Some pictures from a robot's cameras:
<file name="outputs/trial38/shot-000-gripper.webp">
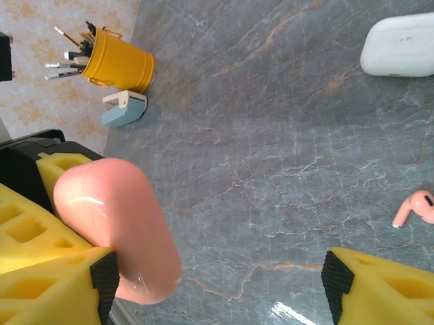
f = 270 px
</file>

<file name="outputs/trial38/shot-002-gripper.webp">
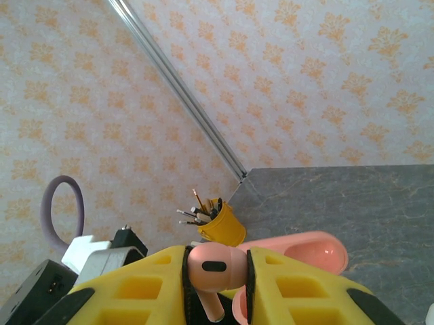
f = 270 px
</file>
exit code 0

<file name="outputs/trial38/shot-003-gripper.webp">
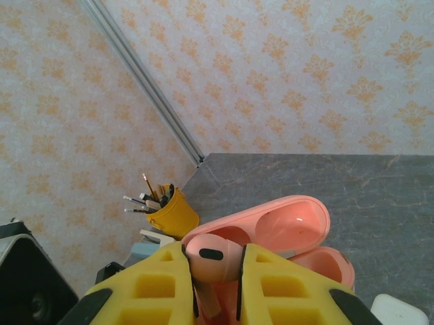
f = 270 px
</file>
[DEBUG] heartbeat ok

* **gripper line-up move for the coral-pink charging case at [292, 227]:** 3 centimeters right, then 0 centimeters up
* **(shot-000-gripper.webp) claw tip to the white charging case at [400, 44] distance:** 21 centimeters
